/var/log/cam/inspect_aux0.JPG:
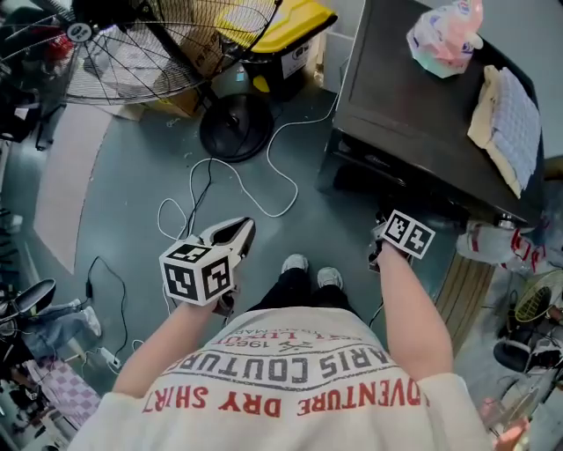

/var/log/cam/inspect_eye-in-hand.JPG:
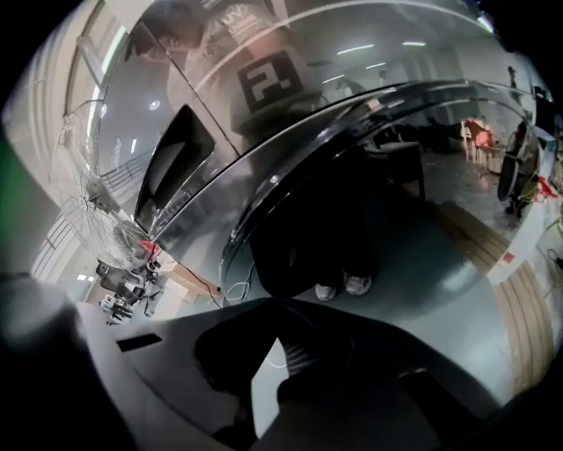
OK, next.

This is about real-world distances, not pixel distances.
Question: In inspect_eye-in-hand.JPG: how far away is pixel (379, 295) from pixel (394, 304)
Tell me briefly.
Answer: I get 4.5 cm.

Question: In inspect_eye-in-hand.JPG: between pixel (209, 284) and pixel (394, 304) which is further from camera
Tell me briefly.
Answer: Pixel (209, 284) lies farther out.

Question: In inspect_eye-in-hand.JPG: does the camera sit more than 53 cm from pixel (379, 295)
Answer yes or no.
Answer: no

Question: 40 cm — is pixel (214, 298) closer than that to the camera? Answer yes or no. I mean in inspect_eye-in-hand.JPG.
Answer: no

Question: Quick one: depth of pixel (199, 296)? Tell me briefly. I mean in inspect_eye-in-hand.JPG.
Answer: Roughly 115.0 cm from the viewpoint.

